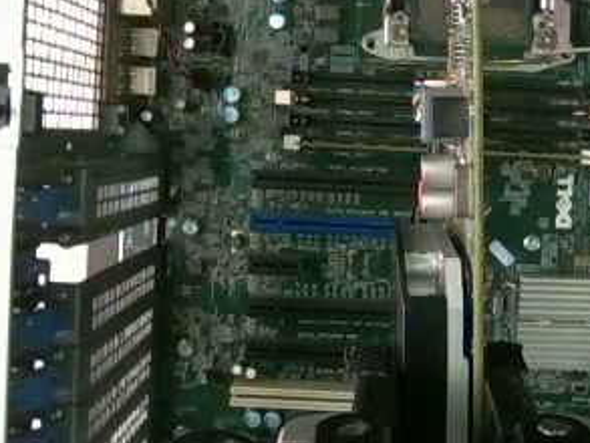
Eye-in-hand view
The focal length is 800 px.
Is the spot at (x=63, y=208) more in the foreground than the spot at (x=194, y=65)? Yes
How far is the spot at (x=53, y=89) located from the spot at (x=282, y=375)? A rough figure will do. Reply in plain English. The distance separating the spot at (x=53, y=89) and the spot at (x=282, y=375) is roughly 17cm.
I need to know if the spot at (x=282, y=375) is closer than 20cm to the camera. No
How far is the spot at (x=194, y=65) away from the spot at (x=206, y=333)? A rough figure will do. Reply in plain English. The spot at (x=206, y=333) lies at a distance from the spot at (x=194, y=65) of about 13cm.
Is the gap between the camera and the spot at (x=206, y=333) smaller than 20cm? No
Of the spot at (x=295, y=166) and the spot at (x=53, y=89), which has the smaller depth? Reply in plain English. Between the spot at (x=295, y=166) and the spot at (x=53, y=89), the one that comes first in depth is the spot at (x=53, y=89).
So how far away from us is the spot at (x=341, y=218) in this picture? A rough figure will do. Reply in plain English. The camera is separated from the spot at (x=341, y=218) by 38cm.
